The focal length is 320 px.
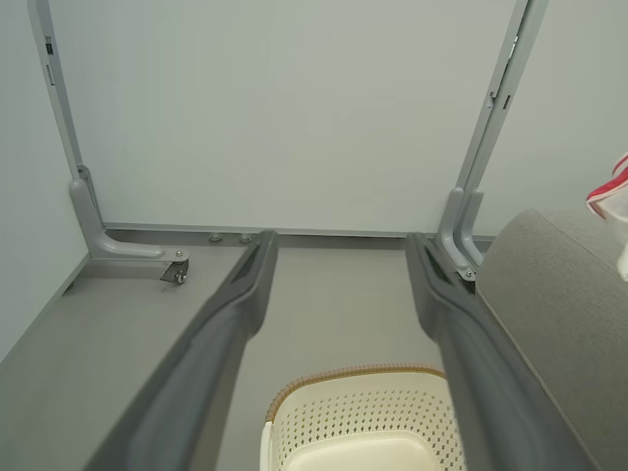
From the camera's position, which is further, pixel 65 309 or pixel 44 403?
pixel 65 309

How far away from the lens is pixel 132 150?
0.76m

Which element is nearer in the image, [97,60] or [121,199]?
[97,60]

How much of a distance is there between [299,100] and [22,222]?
56.4 cm

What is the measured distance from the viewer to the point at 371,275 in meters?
0.90

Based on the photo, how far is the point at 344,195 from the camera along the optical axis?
0.87 m

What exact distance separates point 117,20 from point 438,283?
0.80m

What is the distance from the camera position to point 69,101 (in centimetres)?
68.3

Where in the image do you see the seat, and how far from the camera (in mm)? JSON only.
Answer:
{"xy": [568, 313], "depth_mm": 473}

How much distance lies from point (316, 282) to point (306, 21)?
607mm

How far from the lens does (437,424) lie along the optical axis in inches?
19.74

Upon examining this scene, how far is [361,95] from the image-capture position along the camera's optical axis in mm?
731

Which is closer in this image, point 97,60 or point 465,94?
point 97,60

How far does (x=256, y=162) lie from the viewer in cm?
79.9

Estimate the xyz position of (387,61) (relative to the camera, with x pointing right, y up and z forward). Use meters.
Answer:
(0.166, 0.390, 0.696)

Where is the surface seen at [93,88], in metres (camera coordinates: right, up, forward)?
(-0.465, 0.310, 0.675)

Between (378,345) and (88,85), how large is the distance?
832 millimetres

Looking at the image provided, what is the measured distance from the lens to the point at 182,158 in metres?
0.78
